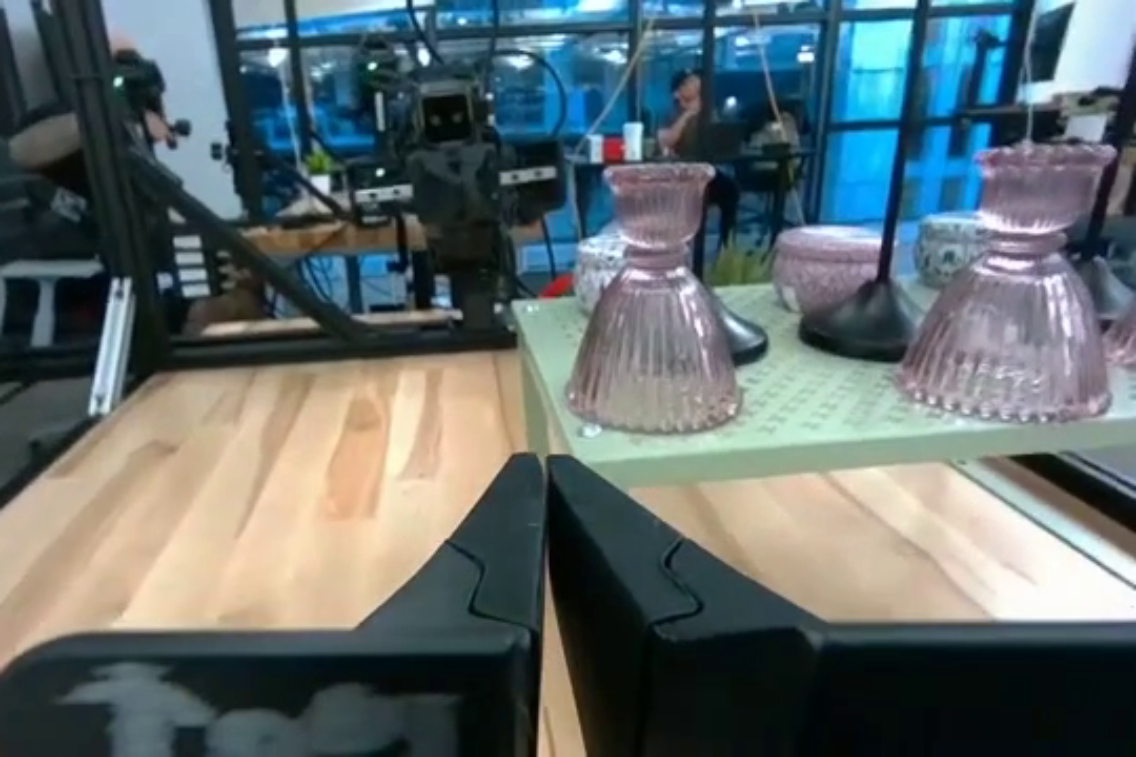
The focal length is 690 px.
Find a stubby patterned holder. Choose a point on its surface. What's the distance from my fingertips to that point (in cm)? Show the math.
Where the fingertips would meet: pixel (559, 492), depth ≈ 10.9 cm
Stubby patterned holder: pixel (1006, 358), depth ≈ 24.3 cm
Ahead = object depth - fingertip depth = 24.3 - 10.9 = 13.4 cm
Right of the fingertips ≈ 17.4 cm
Down from the fingertips ≈ -2.5 cm
Straight-line distance = √(ahead² + right² + down²) = √(13.4² + 17.4² + (-2.5)²) = 22.1 cm
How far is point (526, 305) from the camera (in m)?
0.418
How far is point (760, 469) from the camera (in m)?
0.235
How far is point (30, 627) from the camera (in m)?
0.367
